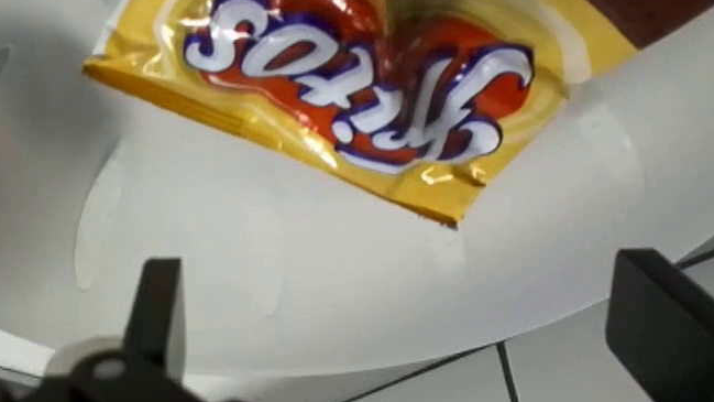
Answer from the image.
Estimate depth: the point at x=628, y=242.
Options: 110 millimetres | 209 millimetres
209 millimetres
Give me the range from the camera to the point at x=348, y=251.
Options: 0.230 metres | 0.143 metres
0.230 metres
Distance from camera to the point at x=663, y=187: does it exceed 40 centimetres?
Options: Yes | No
No
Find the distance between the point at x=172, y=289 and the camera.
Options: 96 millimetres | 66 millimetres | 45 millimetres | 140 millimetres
140 millimetres
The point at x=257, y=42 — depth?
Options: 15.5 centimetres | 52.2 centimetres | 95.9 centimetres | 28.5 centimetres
15.5 centimetres
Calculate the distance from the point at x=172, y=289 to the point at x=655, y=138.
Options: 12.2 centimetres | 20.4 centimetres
12.2 centimetres
